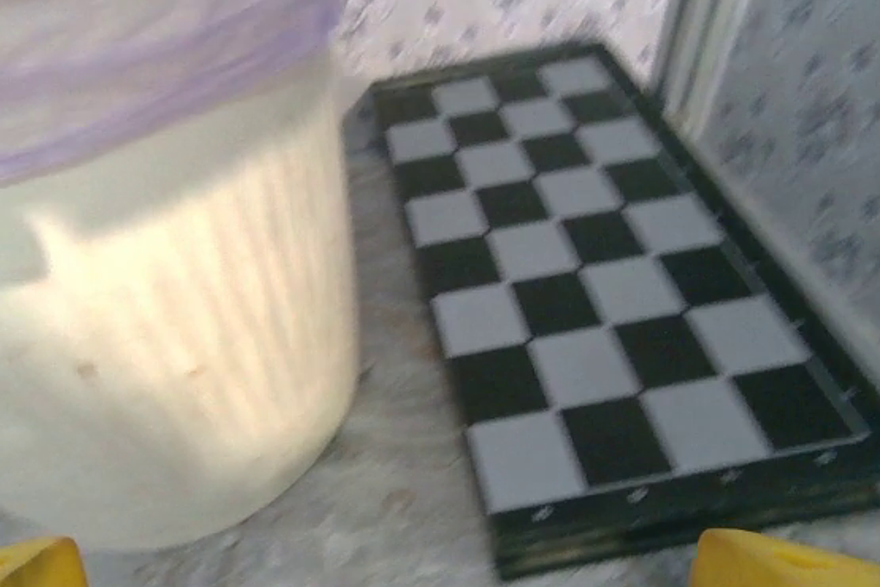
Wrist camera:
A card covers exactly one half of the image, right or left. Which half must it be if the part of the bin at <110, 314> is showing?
right
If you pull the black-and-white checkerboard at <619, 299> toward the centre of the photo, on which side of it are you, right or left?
left
